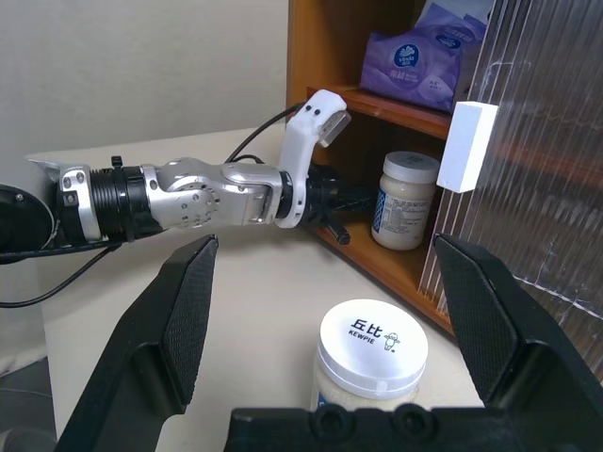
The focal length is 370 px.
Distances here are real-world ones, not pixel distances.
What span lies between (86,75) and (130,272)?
2.192 ft

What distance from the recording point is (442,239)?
106mm

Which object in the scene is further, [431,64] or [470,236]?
[431,64]

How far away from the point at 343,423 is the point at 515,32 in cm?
23.6

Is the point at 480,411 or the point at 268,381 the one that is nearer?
the point at 480,411

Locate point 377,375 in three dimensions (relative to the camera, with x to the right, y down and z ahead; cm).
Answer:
(3.8, 7.0, 17.3)

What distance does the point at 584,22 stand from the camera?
184mm

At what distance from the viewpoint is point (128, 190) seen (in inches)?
10.79

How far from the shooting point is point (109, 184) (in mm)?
270

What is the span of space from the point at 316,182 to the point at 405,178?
0.08 m

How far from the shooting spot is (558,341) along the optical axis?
66 mm

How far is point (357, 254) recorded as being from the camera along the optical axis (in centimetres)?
37.0

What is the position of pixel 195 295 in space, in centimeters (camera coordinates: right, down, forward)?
(-2.4, 1.7, 8.9)

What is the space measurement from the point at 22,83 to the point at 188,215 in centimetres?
74.2

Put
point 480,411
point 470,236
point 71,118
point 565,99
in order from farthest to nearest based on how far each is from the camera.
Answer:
point 71,118 → point 470,236 → point 565,99 → point 480,411

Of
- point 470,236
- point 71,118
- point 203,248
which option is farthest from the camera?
point 71,118

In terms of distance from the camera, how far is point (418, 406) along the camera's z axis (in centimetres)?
6.2

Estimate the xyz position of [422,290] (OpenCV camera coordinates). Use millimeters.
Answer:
(108, 56, 316)

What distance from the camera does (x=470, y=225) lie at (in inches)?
10.28

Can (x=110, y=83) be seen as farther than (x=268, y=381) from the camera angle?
Yes

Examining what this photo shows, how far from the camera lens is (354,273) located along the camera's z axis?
14.78 inches

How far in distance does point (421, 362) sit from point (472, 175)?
0.423 ft

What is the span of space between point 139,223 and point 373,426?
26.0 centimetres
